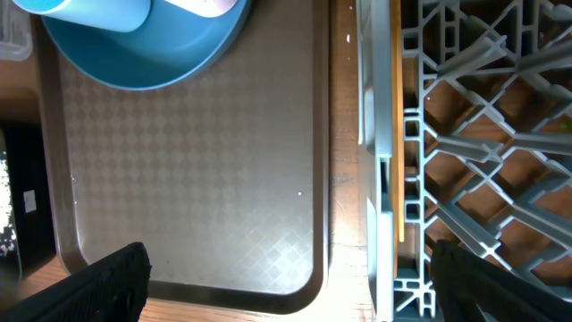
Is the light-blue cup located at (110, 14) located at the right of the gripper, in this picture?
no
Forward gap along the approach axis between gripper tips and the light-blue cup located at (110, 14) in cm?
19.4
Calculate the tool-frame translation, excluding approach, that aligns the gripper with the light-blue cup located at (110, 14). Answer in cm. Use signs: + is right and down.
[-14.5, -8.2]
